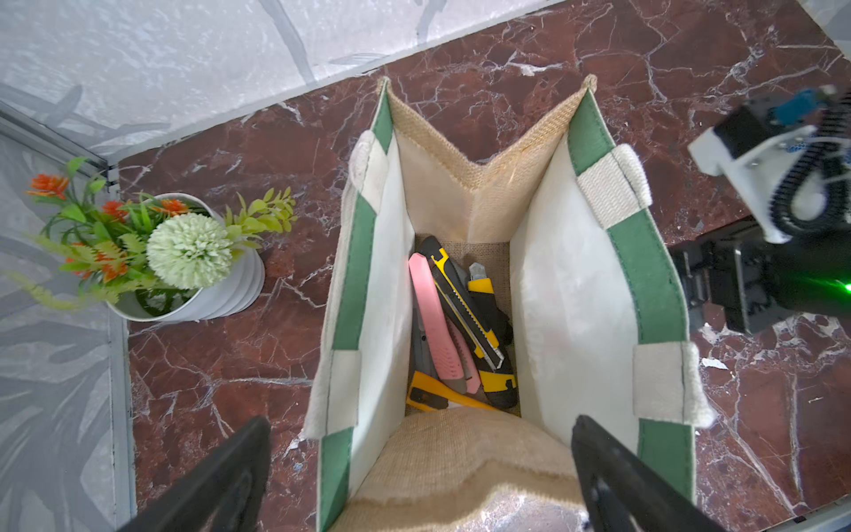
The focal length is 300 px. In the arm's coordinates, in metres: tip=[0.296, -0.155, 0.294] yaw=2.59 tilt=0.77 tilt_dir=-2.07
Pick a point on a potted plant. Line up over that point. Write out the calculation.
Potted plant: at (164, 259)
Spot straight below the gripper: (434, 382)
Offset right in the picture ≈ -0.224 m
Offset up in the picture ≈ 0.098 m
Picture right, in the arm's axes = (cos(yaw), sin(yaw)) = (cos(2.59), sin(2.59)) = (-0.852, 0.524)
Picture up, in the arm's axes = (-sin(yaw), cos(yaw)) = (-0.524, -0.852)
Move = offset right × picture right + offset up × picture up = -0.224 × (-0.852, 0.524) + 0.098 × (-0.524, -0.852) = (0.139, -0.201) m
New position = tip + move = (0.296, -0.155) + (0.139, -0.201) = (0.435, -0.356) m
Distance to move = √(0.139² + (-0.201)²) = 0.244 m
Lined up before moving (within 0.02 m)? 0.244 ≥ 0.02, so no
